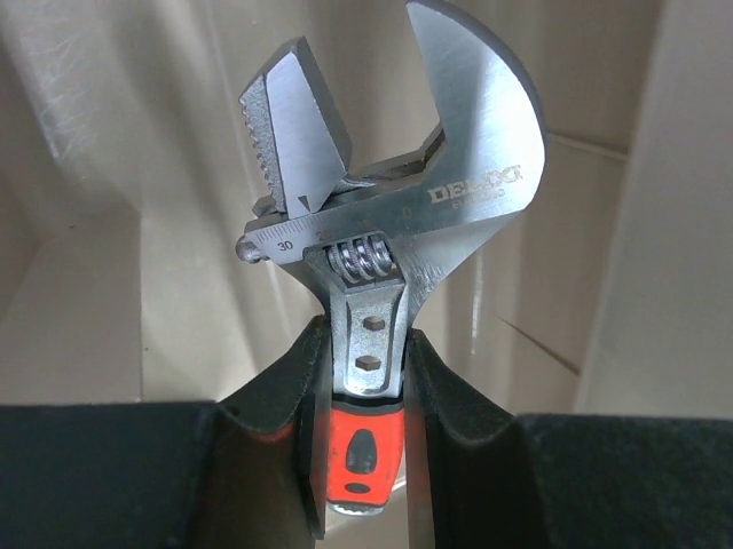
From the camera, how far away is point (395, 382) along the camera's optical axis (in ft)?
0.42

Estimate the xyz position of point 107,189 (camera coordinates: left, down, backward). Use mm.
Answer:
(92, -31, -153)

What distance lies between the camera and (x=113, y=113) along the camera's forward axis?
14.4cm

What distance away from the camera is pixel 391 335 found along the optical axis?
0.12 meters

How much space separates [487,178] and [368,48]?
0.11m

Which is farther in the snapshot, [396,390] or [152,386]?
[152,386]

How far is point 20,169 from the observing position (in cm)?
13.6

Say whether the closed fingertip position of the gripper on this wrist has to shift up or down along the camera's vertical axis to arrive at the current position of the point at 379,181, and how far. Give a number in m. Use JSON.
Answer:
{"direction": "up", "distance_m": 0.040}

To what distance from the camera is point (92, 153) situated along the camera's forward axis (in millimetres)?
147

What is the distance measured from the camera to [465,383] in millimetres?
96

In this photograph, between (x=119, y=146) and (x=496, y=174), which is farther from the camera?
(x=119, y=146)

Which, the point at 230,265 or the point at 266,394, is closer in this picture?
the point at 266,394

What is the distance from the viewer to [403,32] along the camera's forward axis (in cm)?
17.2

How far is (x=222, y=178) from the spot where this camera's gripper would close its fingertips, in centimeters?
8.2

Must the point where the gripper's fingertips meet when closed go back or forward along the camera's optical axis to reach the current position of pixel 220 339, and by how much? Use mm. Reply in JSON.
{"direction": "forward", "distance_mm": 52}

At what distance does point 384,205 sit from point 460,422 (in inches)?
1.88

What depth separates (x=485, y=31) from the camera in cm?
7.7

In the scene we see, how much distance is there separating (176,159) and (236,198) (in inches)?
1.00

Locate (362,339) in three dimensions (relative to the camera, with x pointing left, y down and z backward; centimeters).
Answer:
(0.3, 1.6, -12.2)

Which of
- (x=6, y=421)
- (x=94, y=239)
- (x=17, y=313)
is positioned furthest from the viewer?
(x=94, y=239)

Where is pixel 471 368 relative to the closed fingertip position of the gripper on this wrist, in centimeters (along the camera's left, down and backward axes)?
(-6.2, 3.8, -13.3)

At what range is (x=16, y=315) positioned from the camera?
11.0 cm

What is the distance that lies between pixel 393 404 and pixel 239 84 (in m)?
0.12

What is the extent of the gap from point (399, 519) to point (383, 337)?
0.24 metres

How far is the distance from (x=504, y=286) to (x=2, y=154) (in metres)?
0.21

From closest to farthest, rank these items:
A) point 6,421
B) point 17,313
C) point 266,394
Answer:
point 6,421 → point 266,394 → point 17,313

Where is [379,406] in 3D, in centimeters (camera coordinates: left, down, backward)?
(-0.2, 3.7, -12.8)
